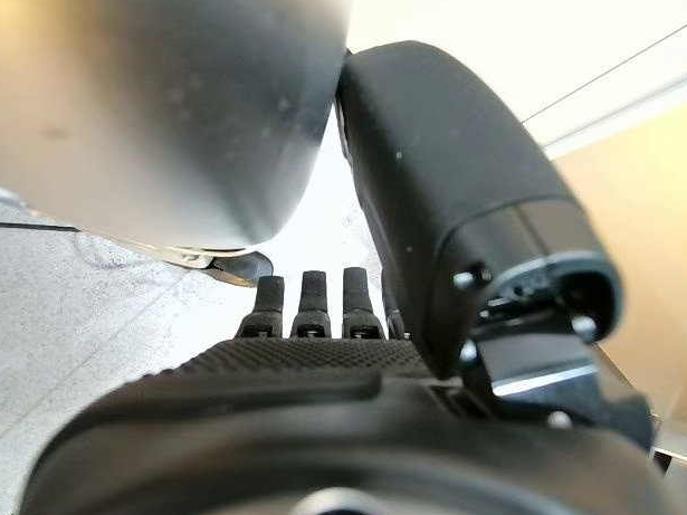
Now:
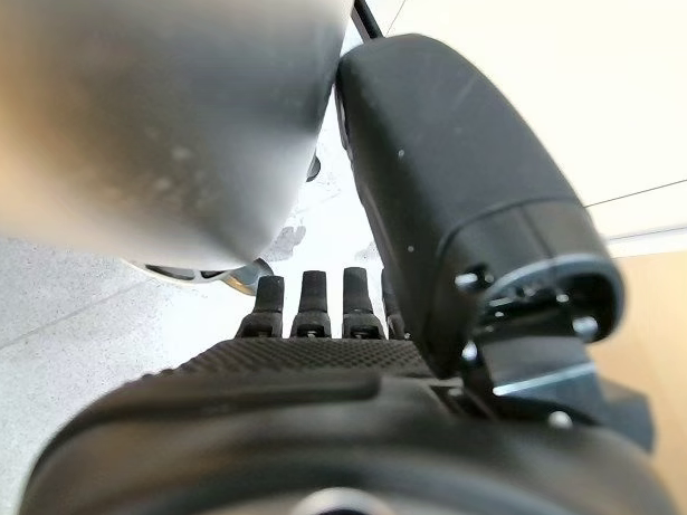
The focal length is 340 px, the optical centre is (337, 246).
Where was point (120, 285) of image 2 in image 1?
[124, 317]
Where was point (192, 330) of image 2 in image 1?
[210, 336]
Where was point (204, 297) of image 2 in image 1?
[211, 302]
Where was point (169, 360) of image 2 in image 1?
hidden
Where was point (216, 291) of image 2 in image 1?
[220, 293]
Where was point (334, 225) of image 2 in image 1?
[312, 197]
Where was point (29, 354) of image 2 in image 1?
[57, 411]
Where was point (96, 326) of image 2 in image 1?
[115, 363]
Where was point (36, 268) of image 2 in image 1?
[31, 327]
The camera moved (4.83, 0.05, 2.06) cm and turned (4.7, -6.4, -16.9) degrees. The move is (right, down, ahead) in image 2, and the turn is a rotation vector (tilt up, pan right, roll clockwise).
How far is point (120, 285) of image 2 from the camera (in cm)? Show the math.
Same point in image 1: (124, 317)
Lens distortion: small
With the camera's turn undone = (124, 317) rotated by (-4.7, 6.4, 16.9) degrees = (156, 284)
Shift in x = 156 − 120 = 36 px
Pixels from centre = 156 − 337 = -181 px
Depth = (focal length × move right − pixels from centre × move ahead) ÷ shift = (340 × 4.83 − (-181) × 2.06) ÷ 36 = (1642.2 − (-372.86)) ÷ 36 = 2015.06 ÷ 36 = 56.0 cm
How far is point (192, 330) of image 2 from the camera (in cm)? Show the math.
Same point in image 1: (210, 336)
Lens distortion: small
With the camera's turn undone = (210, 336) rotated by (-4.7, 6.4, 16.9) degrees = (225, 327)
Shift in x = 225 − 192 = 33 px
Pixels from centre = 225 − 337 = -112 px
Depth = (focal length × move right − pixels from centre × move ahead) ÷ shift = (340 × 4.83 − (-112) × 2.06) ÷ 33 = (1642.2 − (-230.72)) ÷ 33 = 1872.92 ÷ 33 = 56.8 cm
